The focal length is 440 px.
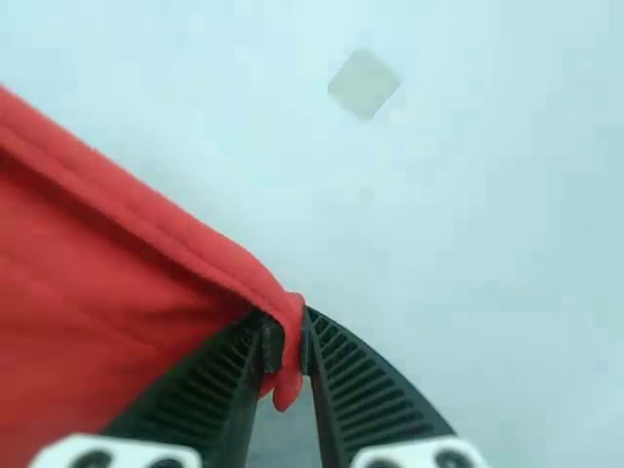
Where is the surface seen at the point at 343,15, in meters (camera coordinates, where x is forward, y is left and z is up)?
(0.454, -0.023, 0.226)

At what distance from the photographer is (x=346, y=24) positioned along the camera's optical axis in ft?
1.494

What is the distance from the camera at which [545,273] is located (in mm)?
527

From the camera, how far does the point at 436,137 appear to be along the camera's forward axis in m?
0.487

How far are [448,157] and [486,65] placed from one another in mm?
108

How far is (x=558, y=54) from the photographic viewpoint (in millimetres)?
495

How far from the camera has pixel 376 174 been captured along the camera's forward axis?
477 mm

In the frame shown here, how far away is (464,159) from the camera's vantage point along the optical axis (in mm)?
496

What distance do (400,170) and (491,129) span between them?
11.6 cm

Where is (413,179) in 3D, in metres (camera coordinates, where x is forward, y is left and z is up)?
(0.487, -0.103, 0.061)

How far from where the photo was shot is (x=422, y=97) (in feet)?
1.571

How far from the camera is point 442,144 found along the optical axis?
19.24 inches

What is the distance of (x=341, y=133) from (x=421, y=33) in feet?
0.452

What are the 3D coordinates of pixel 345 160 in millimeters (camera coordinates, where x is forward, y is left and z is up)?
(469, -26, 79)

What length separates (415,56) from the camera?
47.3cm

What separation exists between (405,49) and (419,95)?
0.050 metres
